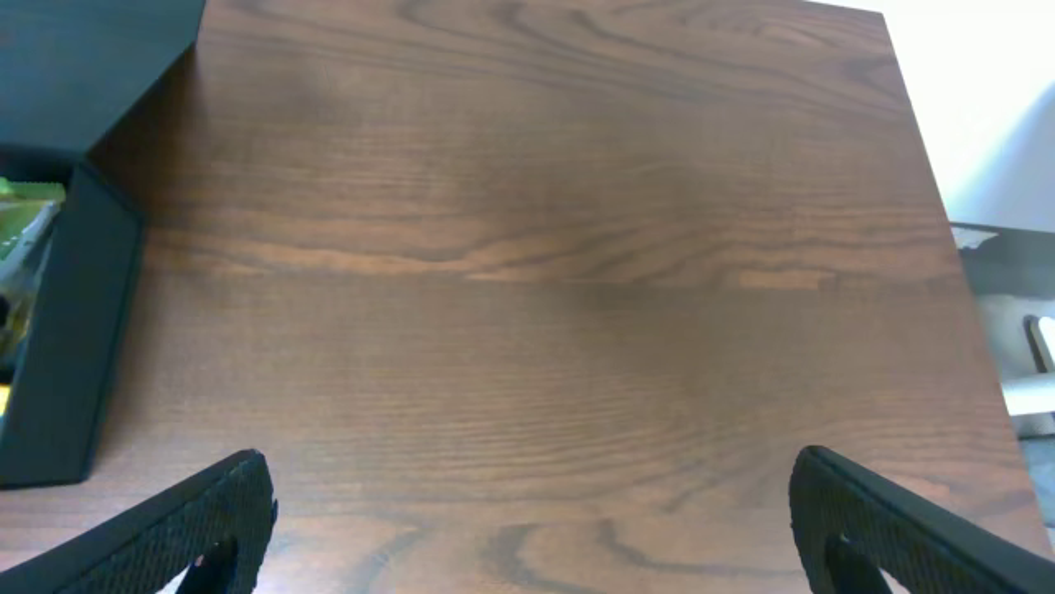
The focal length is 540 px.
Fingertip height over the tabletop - 297mm
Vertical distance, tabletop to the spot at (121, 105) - 52mm
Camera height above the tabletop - 395mm
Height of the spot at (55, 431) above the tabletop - 41mm
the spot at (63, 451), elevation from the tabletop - 29mm
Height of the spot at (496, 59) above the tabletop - 0mm
